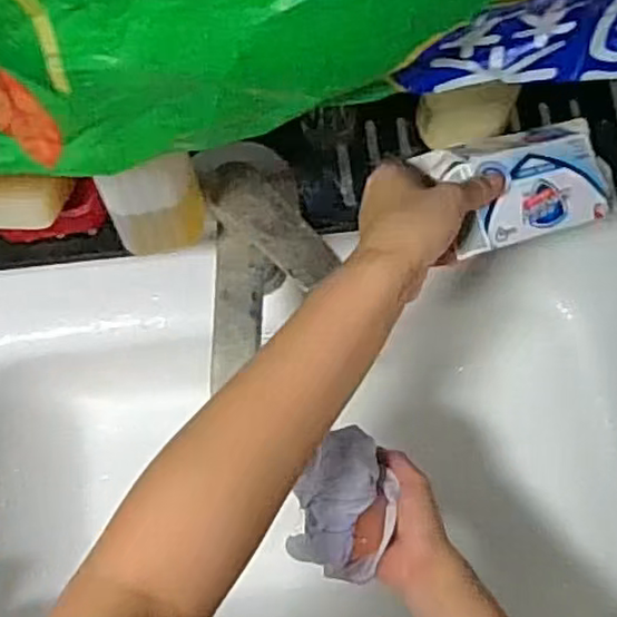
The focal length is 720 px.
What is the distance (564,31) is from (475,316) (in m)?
0.44

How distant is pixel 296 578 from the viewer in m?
0.62

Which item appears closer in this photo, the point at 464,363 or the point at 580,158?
the point at 580,158

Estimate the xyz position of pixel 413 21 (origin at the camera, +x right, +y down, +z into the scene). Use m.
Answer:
(0.039, -0.104, 0.277)

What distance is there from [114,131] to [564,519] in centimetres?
55.7

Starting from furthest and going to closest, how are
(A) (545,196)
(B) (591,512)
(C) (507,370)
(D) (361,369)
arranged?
(C) (507,370) > (B) (591,512) > (A) (545,196) > (D) (361,369)

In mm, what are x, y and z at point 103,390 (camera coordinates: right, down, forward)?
(-224, 91, 780)

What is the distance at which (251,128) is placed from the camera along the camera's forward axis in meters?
0.33

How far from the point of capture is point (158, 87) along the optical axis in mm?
303

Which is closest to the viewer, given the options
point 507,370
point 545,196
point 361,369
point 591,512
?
point 361,369

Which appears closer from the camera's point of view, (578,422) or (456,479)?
(578,422)

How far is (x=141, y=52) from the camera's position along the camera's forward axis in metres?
0.29

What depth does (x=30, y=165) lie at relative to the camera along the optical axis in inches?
13.13

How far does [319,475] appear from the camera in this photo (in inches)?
21.03

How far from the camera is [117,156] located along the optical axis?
0.33 meters

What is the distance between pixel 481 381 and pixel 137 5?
55.5 centimetres

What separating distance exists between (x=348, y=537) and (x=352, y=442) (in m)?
0.07

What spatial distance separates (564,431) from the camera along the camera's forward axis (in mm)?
681

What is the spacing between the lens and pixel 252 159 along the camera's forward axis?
0.54 meters

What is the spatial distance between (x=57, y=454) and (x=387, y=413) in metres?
0.35

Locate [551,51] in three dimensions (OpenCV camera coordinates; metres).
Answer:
(0.102, -0.106, 0.317)

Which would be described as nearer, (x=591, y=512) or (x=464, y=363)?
(x=591, y=512)

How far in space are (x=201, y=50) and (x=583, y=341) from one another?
49.5cm
